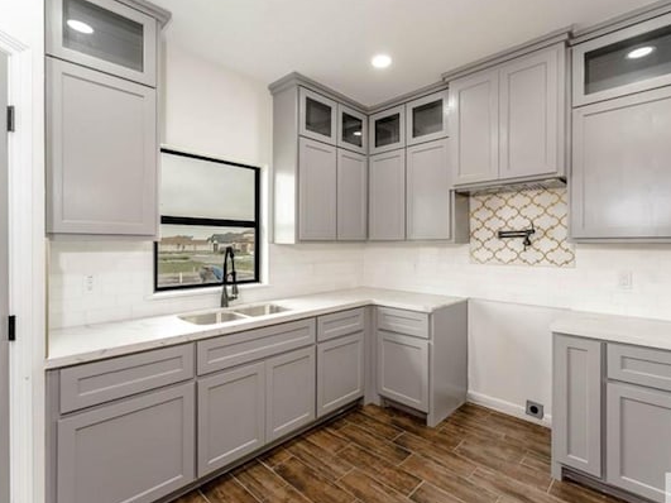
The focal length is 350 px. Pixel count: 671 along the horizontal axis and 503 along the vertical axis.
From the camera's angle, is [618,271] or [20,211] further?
[618,271]

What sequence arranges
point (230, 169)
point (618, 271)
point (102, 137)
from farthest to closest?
point (230, 169) → point (618, 271) → point (102, 137)

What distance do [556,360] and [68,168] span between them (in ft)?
9.56

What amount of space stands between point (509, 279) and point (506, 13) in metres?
1.94

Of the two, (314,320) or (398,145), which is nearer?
(314,320)

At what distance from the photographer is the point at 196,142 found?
8.72ft

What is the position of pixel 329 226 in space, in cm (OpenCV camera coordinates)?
(-5, -23, 322)

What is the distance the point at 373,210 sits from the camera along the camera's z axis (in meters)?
3.54

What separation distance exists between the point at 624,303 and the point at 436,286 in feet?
4.81

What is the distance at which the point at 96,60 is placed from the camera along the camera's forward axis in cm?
194

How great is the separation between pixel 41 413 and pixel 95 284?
2.74 feet

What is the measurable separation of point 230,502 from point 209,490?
18 centimetres

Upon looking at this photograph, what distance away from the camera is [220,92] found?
2777 mm

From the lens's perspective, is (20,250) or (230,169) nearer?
(20,250)

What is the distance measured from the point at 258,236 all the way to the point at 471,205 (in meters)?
1.96

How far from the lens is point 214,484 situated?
2.15 meters

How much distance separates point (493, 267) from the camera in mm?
3023

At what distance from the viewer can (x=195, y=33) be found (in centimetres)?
235

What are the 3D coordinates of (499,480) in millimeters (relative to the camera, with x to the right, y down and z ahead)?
(999, 1388, 2091)

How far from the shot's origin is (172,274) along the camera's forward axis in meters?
2.70

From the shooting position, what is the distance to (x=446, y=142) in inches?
116

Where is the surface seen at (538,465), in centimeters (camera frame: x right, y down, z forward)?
(132, 138, 221)

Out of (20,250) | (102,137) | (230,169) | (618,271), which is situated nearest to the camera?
(20,250)
